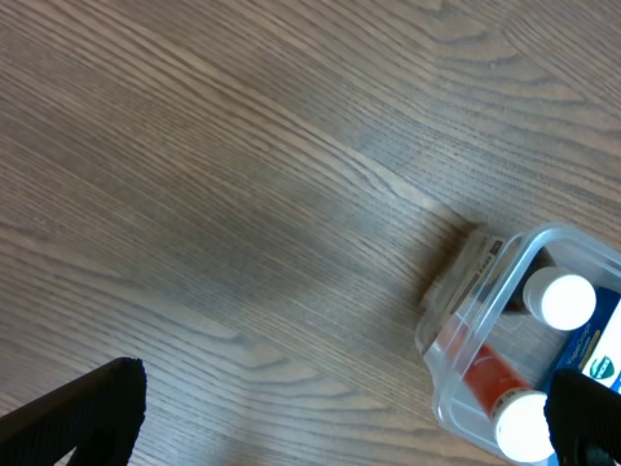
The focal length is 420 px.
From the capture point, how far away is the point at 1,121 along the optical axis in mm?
296

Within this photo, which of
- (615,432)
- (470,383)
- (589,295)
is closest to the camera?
(615,432)

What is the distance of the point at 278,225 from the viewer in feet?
1.014

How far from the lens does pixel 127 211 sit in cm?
30.6

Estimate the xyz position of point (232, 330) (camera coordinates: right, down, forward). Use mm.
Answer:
(-58, 73, 320)

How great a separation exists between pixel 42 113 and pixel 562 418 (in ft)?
1.104

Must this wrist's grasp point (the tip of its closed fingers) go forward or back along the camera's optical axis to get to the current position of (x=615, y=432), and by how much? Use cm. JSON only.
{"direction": "back", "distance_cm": 2.7}

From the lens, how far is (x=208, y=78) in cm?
29.4

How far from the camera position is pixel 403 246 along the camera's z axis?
31.3 centimetres

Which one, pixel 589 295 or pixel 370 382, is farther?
pixel 370 382

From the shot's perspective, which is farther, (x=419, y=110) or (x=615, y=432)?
(x=419, y=110)

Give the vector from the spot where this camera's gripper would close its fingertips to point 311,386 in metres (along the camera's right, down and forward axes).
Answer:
(-0.006, 0.085, 0.233)

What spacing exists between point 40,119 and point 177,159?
9.3 centimetres

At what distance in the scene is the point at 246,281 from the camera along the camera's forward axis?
315 mm

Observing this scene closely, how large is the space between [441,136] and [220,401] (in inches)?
10.27

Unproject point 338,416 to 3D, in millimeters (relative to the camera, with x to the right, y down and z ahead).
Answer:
(23, 145, 331)

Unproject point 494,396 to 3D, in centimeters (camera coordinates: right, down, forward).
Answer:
(8.9, 7.9, 19.5)

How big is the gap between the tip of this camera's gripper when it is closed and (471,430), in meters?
0.166

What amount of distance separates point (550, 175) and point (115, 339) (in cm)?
34.9

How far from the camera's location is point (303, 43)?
0.292 meters

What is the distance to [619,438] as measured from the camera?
67 mm

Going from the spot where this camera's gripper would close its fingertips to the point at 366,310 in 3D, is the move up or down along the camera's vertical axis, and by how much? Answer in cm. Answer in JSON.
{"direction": "down", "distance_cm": 2.5}

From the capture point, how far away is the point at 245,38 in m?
0.291

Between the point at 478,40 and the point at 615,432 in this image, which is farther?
the point at 478,40

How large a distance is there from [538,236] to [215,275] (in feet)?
0.711

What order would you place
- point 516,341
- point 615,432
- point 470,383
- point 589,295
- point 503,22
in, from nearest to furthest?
point 615,432
point 589,295
point 470,383
point 503,22
point 516,341

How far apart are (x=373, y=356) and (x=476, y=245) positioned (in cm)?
11.7
